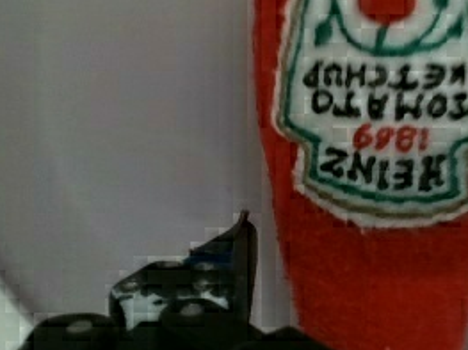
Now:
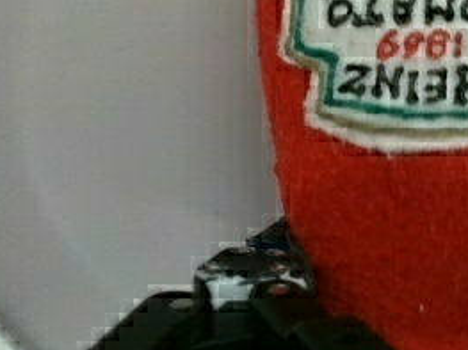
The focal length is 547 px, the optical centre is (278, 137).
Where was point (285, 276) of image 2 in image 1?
on the gripper
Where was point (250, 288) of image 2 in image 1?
on the gripper
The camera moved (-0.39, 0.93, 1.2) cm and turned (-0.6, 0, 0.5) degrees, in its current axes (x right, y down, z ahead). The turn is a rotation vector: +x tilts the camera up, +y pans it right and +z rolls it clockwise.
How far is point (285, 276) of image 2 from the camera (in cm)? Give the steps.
Same point in image 1: it moves with the camera, so can't triangulate
Estimated depth ≈ 11.7 cm
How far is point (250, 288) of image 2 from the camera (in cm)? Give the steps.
Same point in image 1: it moves with the camera, so can't triangulate
Estimated depth ≈ 11.1 cm
